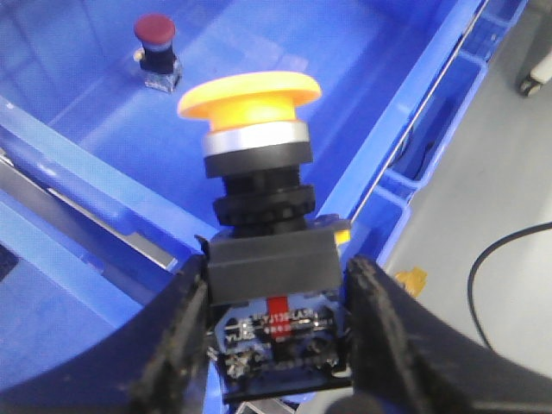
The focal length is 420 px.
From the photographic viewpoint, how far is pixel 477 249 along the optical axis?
116.7 cm

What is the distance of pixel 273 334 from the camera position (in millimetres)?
108

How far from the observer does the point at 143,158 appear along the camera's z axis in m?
0.428

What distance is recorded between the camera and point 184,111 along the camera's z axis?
0.359 feet

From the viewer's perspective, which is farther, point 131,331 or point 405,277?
point 405,277

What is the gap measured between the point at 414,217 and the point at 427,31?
2.534ft

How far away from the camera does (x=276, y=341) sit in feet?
0.357

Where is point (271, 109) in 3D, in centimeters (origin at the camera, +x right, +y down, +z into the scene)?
(-0.1, -2.0, 10.6)

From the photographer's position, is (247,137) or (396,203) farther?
(396,203)

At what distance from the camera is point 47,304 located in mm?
359

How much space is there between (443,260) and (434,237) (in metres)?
0.066

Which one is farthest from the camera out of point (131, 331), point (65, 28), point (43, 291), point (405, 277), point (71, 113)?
point (405, 277)

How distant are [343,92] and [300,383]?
0.413 metres

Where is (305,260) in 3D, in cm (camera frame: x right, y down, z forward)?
(0.7, 1.8, 10.2)

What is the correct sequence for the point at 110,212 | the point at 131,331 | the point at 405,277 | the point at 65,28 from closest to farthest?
the point at 131,331 < the point at 110,212 < the point at 65,28 < the point at 405,277

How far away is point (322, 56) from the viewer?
19.99 inches

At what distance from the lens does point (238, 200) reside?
111 millimetres

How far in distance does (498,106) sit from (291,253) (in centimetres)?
151.1

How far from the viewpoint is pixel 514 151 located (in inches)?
51.91

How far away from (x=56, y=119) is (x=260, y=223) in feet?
1.329

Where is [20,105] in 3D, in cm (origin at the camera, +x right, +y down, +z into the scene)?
(-23.7, -7.6, 39.4)

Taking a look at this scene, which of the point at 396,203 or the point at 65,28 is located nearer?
the point at 65,28

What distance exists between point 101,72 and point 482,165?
1.162 meters
